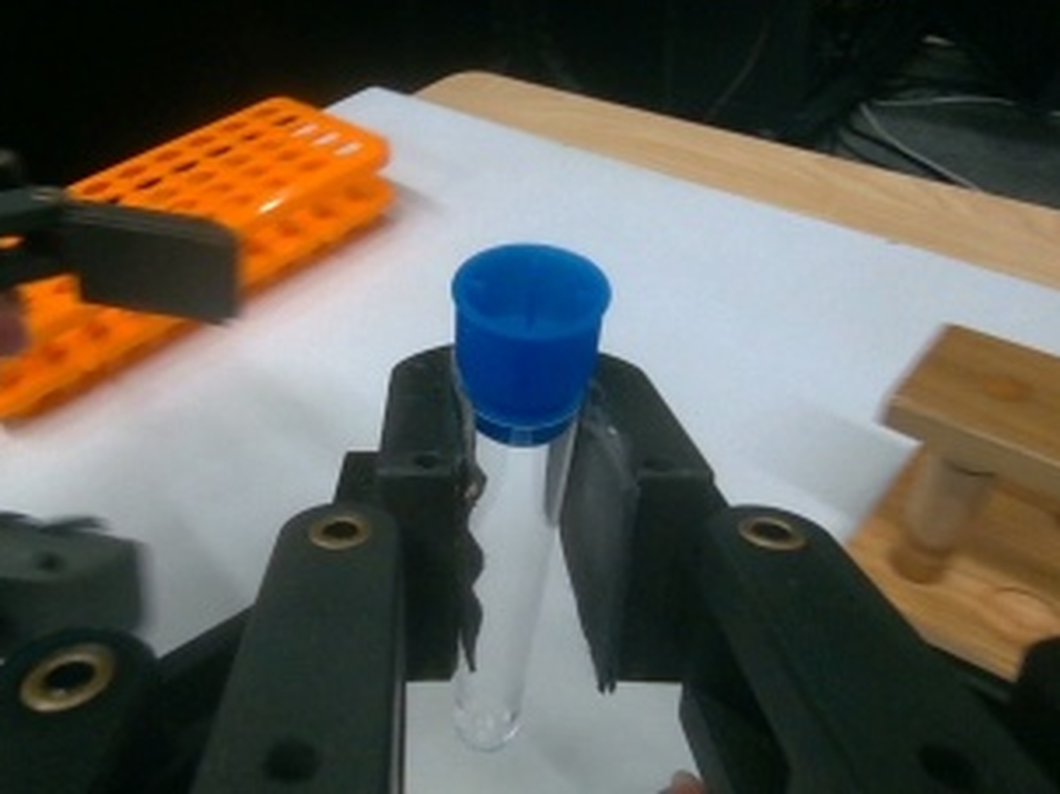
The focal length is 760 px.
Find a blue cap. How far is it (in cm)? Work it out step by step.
Pixel: (533, 295)
Edge pixels: (531, 246), (531, 442)
Size in the image = 442 − 246 = 196 px
True size ≈ 1.8 cm
Depth = focal length × true size / size in the image = 760 × 1.8 / 196 = 7.0 cm
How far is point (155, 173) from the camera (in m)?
0.42
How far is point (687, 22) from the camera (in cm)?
139.2
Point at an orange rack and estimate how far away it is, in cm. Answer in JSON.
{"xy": [274, 173], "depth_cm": 40.2}
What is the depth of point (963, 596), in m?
0.21
